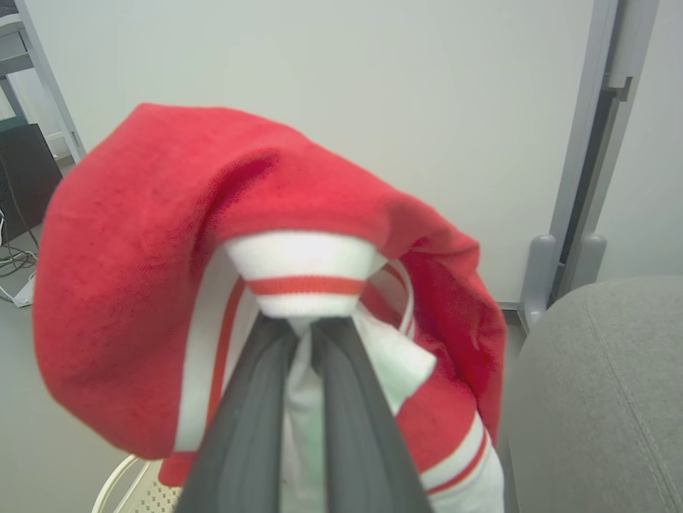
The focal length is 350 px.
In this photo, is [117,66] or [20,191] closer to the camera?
[117,66]

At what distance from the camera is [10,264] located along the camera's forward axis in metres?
1.26

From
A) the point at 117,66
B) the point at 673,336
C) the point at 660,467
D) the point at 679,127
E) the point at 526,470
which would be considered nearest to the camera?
the point at 660,467

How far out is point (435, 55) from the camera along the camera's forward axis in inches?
21.18

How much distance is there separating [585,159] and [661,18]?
0.660 feet

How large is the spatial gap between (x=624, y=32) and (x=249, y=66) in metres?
0.56

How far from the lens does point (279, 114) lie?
61.9 cm

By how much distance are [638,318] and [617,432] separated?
120 millimetres

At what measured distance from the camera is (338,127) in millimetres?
617

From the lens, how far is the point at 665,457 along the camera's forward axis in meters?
0.23

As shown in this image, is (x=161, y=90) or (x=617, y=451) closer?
(x=617, y=451)

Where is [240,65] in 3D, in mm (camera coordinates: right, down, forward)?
(-178, -334, 586)

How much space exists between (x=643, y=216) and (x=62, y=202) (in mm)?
794

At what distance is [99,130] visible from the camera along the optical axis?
2.279ft

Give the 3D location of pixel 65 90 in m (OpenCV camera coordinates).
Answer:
(-0.580, -0.352, 0.659)

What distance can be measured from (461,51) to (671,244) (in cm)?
49.7

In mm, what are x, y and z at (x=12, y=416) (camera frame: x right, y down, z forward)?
(-724, 355, 674)

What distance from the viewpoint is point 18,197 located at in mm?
1499

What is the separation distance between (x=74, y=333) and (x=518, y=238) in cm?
72.2

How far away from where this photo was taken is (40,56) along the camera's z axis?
2.056 feet

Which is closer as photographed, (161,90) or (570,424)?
(570,424)

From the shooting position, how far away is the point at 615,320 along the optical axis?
0.34 m

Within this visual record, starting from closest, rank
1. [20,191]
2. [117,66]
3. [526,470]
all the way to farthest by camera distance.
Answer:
1. [526,470]
2. [117,66]
3. [20,191]
